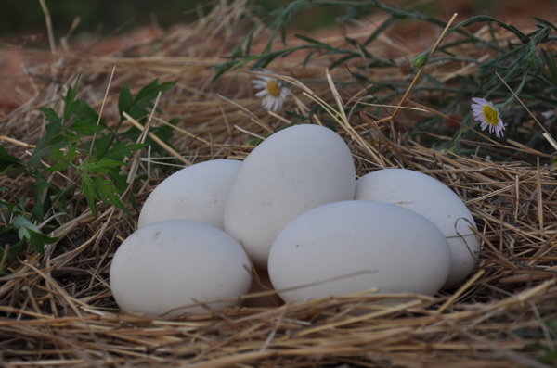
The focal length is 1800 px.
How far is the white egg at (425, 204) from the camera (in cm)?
78.3
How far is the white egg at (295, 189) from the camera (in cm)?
77.4
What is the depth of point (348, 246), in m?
0.739
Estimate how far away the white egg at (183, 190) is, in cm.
80.3
